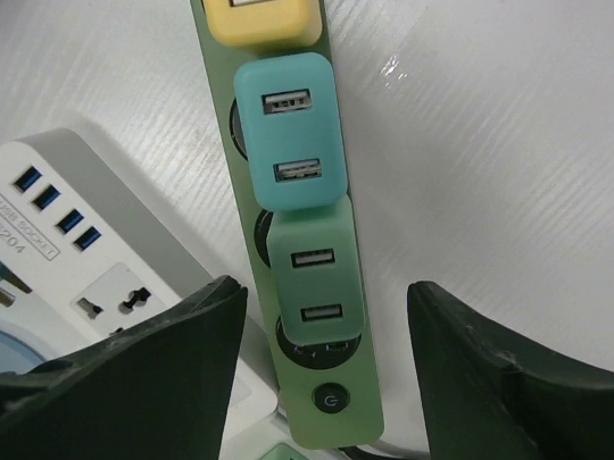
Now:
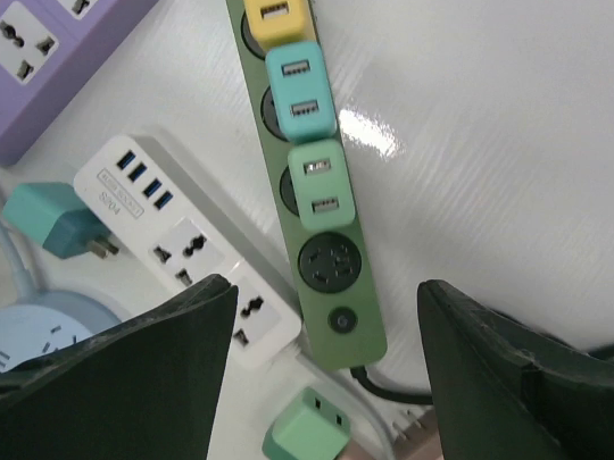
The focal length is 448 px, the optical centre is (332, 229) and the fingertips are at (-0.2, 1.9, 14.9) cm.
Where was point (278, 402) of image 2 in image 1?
[247, 455]
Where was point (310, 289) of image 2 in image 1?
[291, 361]
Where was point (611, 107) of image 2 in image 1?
out of view
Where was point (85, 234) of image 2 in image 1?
out of view
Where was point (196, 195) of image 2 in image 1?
[136, 228]
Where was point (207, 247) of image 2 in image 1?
[152, 302]
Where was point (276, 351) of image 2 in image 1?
[245, 427]
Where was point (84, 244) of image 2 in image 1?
out of view
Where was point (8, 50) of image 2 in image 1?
out of view
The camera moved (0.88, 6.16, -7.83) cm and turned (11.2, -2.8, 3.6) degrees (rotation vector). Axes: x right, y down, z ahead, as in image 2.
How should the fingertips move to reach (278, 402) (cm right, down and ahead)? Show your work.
In image 1: (247, 455)
Lens distortion: small
With the camera's turn undone = (247, 455) rotated by (-11.2, 2.8, -3.6) degrees = (279, 581)
Parallax in y = 581 - 402 = 179 px
Pixels from centre = 581 - 229 = 352 px
Depth = (focal length * move down - pixels from centre * move ahead) / parallax = (448 * 6.16 - 352 * (-7.83)) / 179 = (2759.68 - (-2756.16)) / 179 = 5515.84 / 179 = 30.8 cm
Right of the camera = (x - centre x) * depth / focal length = (278 - 332) * 30.8 / 448 = -3.7 cm
Down from the camera = (y - centre y) * depth / focal length = (402 - 229) * 30.8 / 448 = 11.9 cm
From the fingertips = (right, down, depth) - fingertips = (-3.7, 11.9, 30.8) - (-0.2, 1.9, 14.9) = (-3.5, 10.0, 15.9) cm
Between the fingers? no
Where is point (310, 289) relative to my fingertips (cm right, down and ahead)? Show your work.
In image 1: (291, 361)
Lens distortion: small
With the camera's turn undone = (291, 361) rotated by (-11.2, 2.8, -3.6) degrees = (323, 465)
Parallax in y = 465 - 289 = 176 px
Pixels from centre = 465 - 229 = 236 px
Depth = (focal length * move down - pixels from centre * move ahead) / parallax = (448 * 6.16 - 236 * (-7.83)) / 176 = (2759.68 - (-1847.88)) / 176 = 4607.56 / 176 = 26.2 cm
Right of the camera = (x - centre x) * depth / focal length = (310 - 332) * 26.2 / 448 = -1.3 cm
Down from the camera = (y - centre y) * depth / focal length = (289 - 229) * 26.2 / 448 = 3.5 cm
From the fingertips = (right, down, depth) - fingertips = (-1.3, 3.5, 26.2) - (-0.2, 1.9, 14.9) = (-1.1, 1.6, 11.3) cm
Between the fingers? no
